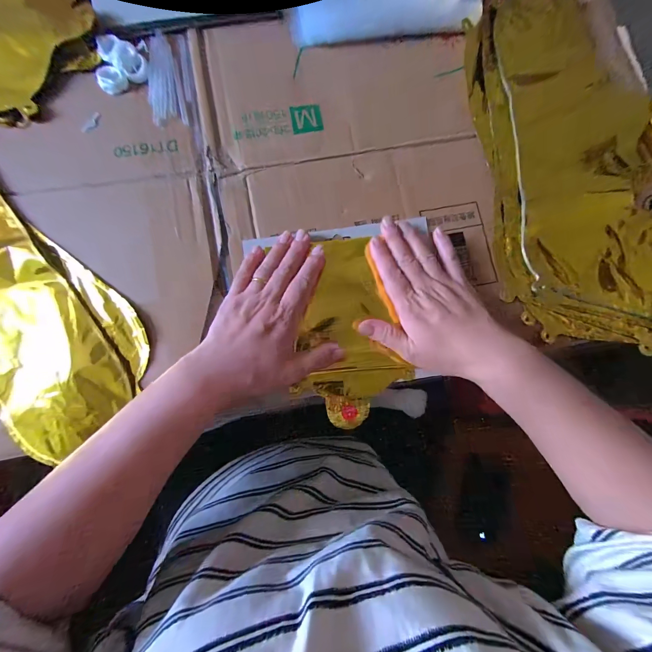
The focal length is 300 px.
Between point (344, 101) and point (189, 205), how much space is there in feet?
0.670

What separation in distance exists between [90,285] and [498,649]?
399 millimetres

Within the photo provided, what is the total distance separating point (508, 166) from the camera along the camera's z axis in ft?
1.062

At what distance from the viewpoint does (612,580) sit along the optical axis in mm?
202

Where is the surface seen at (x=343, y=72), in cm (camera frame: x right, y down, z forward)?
(1.9, -28.2, 33.0)

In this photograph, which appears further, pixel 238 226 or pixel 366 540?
pixel 238 226

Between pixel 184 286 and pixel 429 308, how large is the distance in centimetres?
23.5

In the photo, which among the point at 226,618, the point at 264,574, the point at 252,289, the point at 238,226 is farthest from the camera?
the point at 238,226

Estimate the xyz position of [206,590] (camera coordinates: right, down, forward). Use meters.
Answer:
(-0.077, 0.169, 0.190)

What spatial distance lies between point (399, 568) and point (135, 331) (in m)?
0.287

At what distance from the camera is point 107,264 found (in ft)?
0.933

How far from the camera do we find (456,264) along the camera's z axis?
11.27 inches

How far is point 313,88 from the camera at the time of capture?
32.8 cm

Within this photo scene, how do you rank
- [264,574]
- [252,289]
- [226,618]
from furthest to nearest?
[252,289]
[264,574]
[226,618]

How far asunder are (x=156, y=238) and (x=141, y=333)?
0.315ft

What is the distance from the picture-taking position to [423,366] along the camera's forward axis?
0.882ft

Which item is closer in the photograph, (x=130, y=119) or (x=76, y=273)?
(x=76, y=273)

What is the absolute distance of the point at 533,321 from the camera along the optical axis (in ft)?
0.988

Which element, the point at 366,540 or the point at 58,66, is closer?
the point at 366,540

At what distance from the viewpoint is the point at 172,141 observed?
0.313 m

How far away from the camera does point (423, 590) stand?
18.1cm

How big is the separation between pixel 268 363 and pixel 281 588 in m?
0.150

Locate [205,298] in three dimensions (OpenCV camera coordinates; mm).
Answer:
(-119, -27, 291)
